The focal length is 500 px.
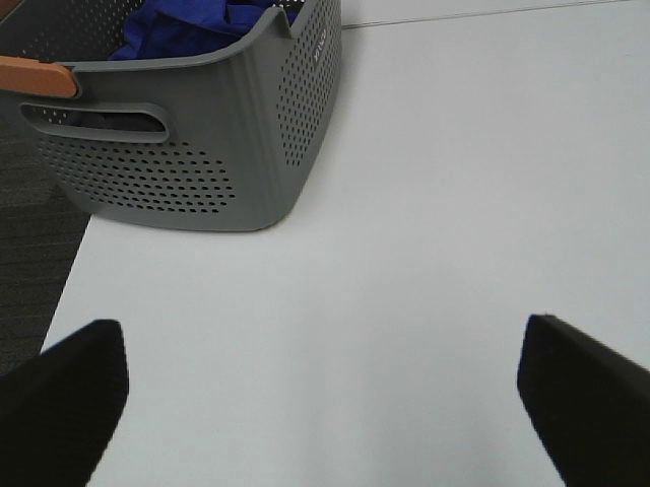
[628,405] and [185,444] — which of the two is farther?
[185,444]

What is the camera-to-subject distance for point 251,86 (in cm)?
35.8

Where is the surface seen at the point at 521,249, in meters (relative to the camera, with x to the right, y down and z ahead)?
(0.173, 0.024, 0.438)

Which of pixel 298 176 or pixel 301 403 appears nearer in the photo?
pixel 301 403

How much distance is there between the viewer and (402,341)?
0.40m

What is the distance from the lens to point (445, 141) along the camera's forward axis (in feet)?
1.76

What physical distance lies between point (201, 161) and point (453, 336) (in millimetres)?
242

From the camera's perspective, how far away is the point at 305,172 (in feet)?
1.68

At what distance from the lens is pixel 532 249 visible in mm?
437

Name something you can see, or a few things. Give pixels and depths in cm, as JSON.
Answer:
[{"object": "towel", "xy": [204, 24], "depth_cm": 52.7}, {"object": "grey basket", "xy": [184, 152], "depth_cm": 39.1}]

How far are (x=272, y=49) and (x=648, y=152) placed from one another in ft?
1.25

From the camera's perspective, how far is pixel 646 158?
49.0 centimetres

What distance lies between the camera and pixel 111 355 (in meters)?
0.11

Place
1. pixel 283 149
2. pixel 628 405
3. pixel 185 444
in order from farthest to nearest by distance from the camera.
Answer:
pixel 283 149, pixel 185 444, pixel 628 405

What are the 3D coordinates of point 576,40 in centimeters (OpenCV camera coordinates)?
(31.3, -22.4, 62.5)

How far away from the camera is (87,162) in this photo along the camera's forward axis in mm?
425

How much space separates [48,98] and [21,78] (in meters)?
0.02

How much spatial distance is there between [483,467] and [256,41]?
1.047 ft
